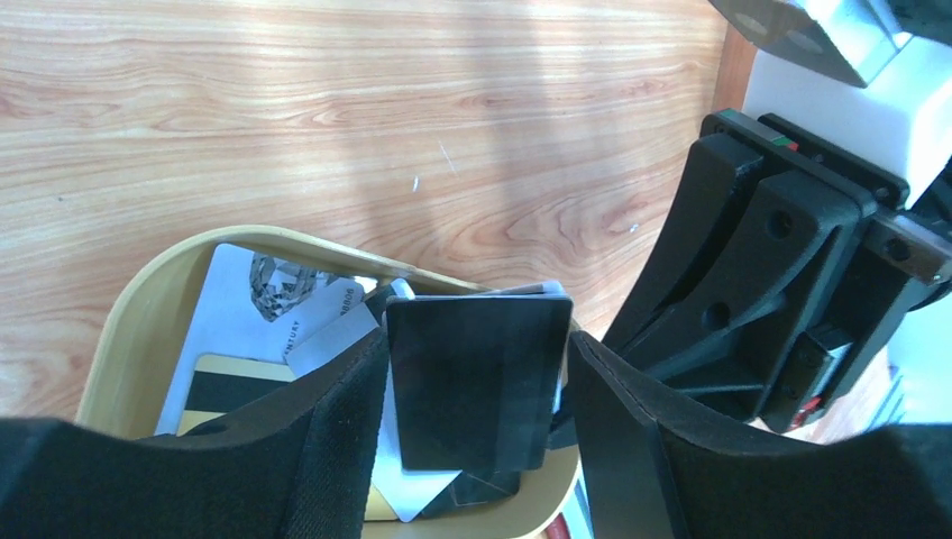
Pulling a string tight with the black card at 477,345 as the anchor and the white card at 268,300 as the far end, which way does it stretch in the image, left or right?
left
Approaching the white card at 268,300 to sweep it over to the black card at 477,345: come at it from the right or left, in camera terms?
left
